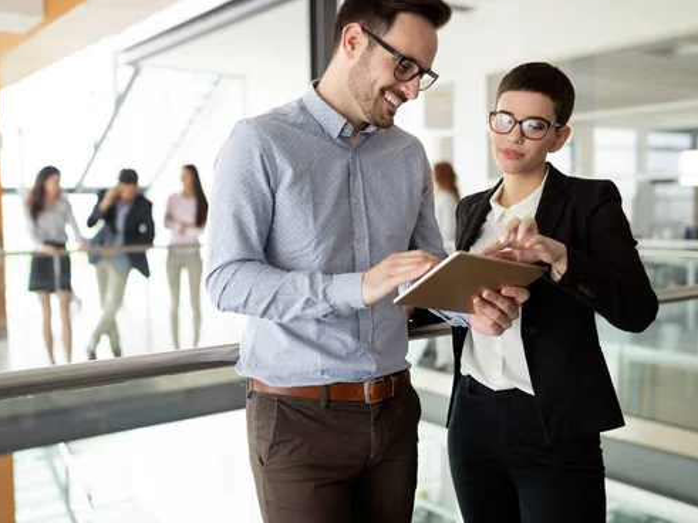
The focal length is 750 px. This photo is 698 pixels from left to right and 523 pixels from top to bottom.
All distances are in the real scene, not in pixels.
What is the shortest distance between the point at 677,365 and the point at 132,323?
4637 millimetres

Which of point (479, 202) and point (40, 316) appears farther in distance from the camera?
point (40, 316)

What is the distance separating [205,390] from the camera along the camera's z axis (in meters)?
1.67

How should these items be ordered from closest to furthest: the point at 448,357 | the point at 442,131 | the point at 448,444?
the point at 448,444 < the point at 448,357 < the point at 442,131

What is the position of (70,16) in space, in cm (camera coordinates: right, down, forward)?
(-245, -216, 655)

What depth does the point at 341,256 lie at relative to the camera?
1.41 m

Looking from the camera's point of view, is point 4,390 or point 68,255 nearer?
point 4,390

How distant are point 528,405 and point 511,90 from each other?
2.14 ft

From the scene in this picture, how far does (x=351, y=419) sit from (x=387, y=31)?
71 centimetres

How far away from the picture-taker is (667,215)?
6.69 m

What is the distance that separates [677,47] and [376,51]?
19.4ft

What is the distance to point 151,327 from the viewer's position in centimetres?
706

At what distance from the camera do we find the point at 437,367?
2529mm

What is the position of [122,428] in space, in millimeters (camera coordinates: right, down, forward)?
(-456, 337, 1503)

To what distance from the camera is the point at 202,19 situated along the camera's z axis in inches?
354

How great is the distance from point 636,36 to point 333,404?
20.4ft

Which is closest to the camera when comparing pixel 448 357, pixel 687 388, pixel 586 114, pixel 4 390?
pixel 4 390

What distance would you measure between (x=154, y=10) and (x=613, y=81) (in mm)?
4206

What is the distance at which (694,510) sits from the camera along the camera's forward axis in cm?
382

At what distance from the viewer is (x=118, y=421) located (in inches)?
58.8

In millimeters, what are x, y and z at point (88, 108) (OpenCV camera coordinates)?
(-3781, -2221, 10827)

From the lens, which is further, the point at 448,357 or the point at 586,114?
the point at 586,114

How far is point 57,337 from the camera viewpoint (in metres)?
6.88
